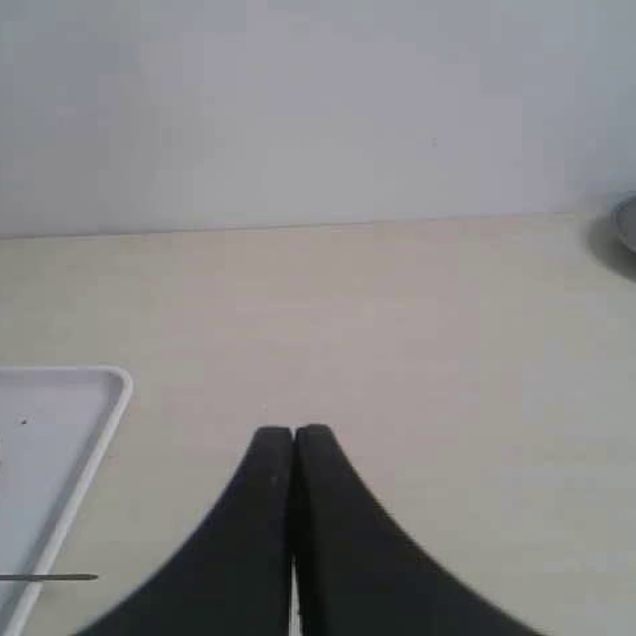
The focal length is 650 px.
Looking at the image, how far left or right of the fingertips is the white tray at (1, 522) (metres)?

0.16 metres to the left, roughly.

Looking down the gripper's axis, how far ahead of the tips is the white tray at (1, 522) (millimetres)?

About 199 millimetres along the axis.

